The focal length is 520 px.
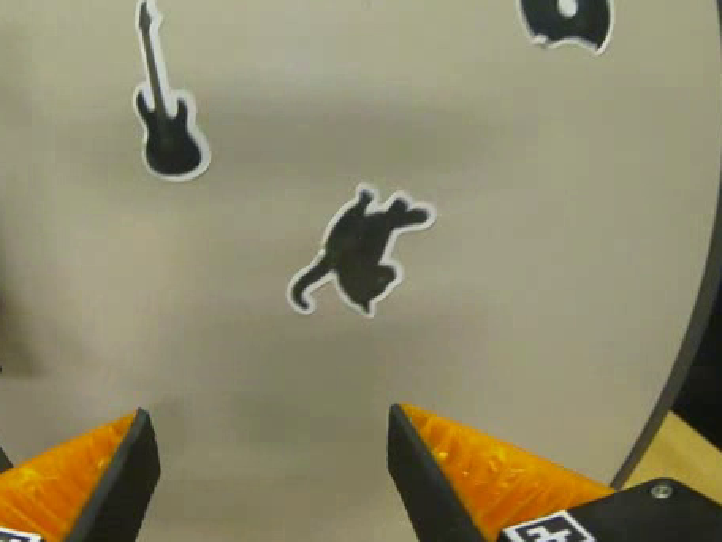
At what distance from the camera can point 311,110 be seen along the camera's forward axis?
0.142 meters

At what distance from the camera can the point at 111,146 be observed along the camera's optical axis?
0.134 metres

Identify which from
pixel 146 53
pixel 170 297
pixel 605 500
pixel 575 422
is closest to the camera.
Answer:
pixel 605 500

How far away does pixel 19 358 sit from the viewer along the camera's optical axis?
16.5cm

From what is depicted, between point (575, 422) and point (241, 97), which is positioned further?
point (575, 422)

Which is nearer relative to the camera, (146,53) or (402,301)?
(146,53)

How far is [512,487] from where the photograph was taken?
10.5 cm

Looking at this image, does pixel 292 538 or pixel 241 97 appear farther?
pixel 292 538

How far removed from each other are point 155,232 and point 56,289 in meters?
0.046

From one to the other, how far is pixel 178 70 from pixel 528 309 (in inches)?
6.43

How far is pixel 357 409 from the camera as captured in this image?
0.684 ft

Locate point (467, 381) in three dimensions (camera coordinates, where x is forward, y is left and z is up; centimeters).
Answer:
(21.3, -4.7, -5.5)

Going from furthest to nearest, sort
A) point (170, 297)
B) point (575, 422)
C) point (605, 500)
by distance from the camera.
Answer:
point (575, 422)
point (170, 297)
point (605, 500)

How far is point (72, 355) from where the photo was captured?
169 mm

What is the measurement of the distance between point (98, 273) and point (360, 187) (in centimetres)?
9.3

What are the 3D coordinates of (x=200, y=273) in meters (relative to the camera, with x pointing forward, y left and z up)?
(0.162, 0.053, -0.002)

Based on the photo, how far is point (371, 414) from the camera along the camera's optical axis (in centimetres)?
21.2

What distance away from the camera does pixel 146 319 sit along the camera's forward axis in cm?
16.7

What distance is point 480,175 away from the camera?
165 millimetres

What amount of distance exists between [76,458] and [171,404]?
0.081 metres

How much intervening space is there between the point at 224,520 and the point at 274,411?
0.351 ft

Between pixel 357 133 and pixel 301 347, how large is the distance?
9.0cm

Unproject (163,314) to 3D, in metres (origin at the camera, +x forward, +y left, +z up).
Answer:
(0.167, 0.068, -0.019)
